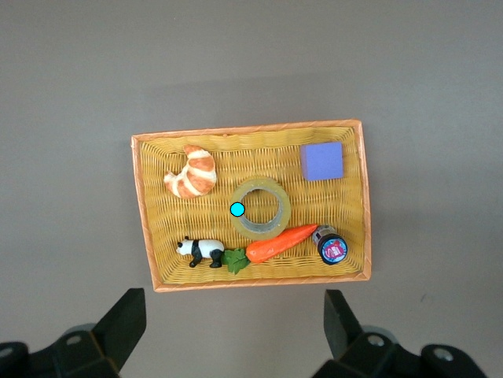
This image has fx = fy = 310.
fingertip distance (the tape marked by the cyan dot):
38.9cm
